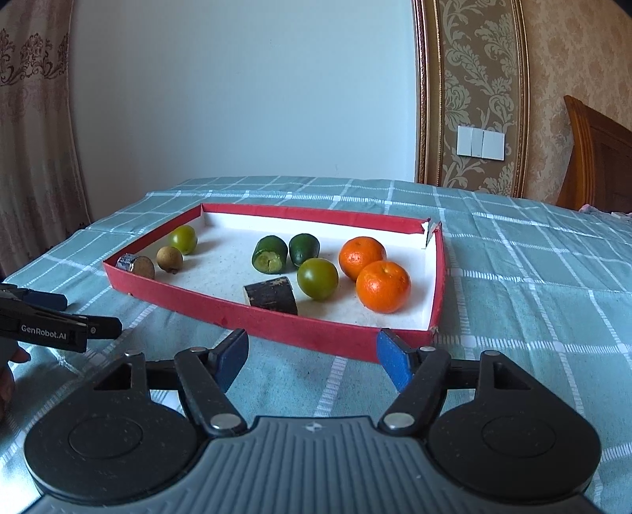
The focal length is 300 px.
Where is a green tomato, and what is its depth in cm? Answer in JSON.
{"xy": [316, 275], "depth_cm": 24.3}
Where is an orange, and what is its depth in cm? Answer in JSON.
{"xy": [382, 286], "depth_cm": 22.1}
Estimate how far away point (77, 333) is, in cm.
15.6
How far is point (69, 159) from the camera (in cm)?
80.8
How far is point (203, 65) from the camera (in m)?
0.746
